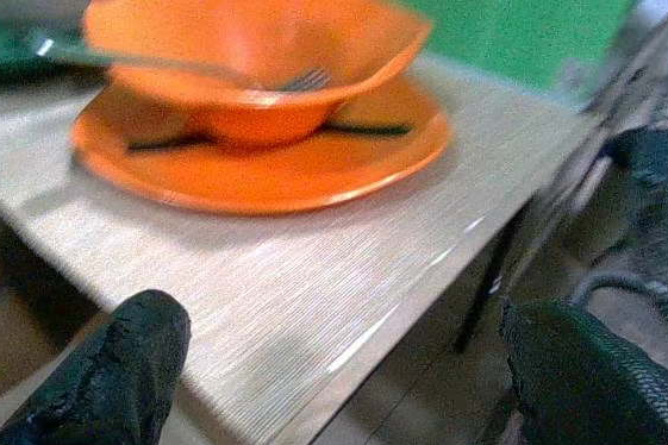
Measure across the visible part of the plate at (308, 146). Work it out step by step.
Real span ≈ 20.8 cm
Endpoints: (78, 153), (448, 142)
Span in the image = √((448 − 78)² + (153 − 142)²) = 370 px
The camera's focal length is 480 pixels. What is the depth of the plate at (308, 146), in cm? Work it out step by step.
Distance = focal length × real span / span in the image = 480 × 20.8 / 370 = 27.0 cm
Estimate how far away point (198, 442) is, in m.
0.862
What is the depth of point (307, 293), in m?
0.224
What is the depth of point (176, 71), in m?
0.284
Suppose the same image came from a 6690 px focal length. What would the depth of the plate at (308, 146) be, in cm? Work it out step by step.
Distance = focal length × real span / span in the image = 6690 × 20.8 / 370 = 376.1 cm
